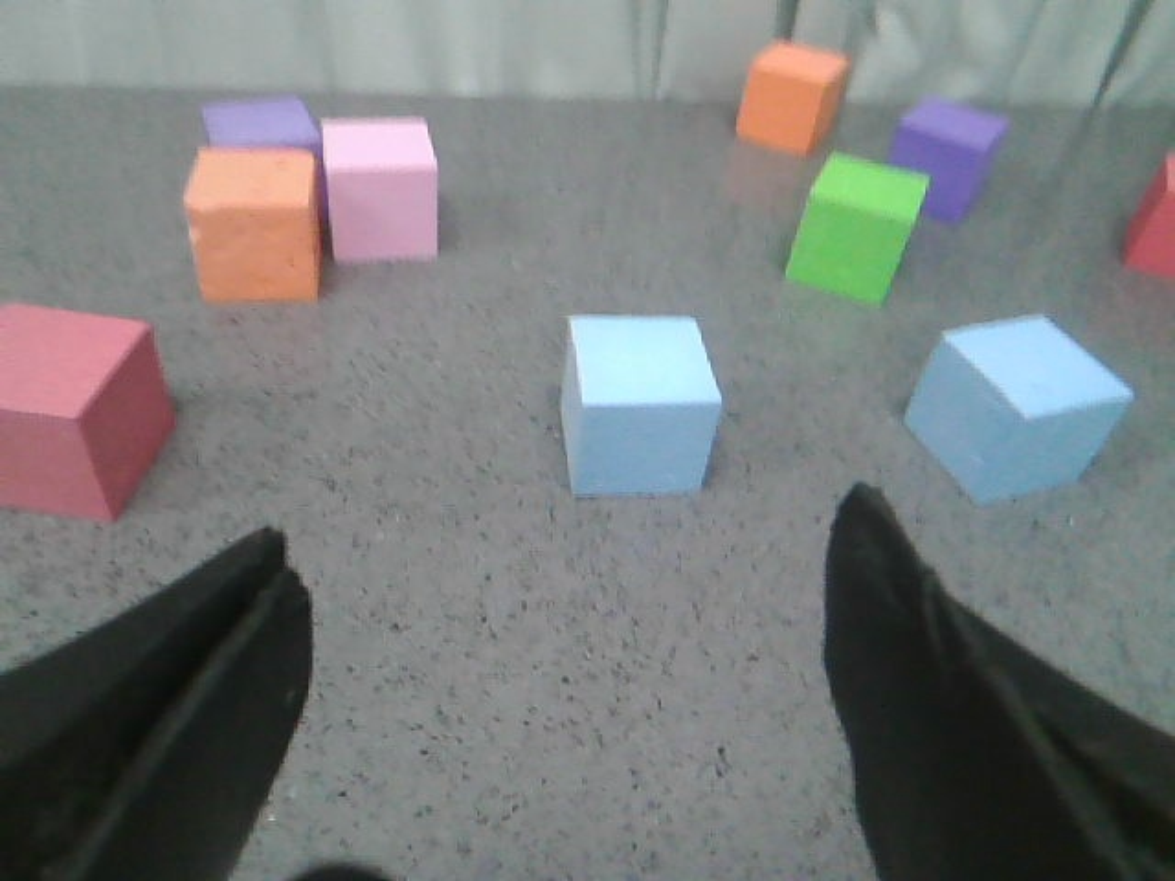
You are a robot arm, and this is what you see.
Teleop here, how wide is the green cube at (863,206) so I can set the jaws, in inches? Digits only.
2.3
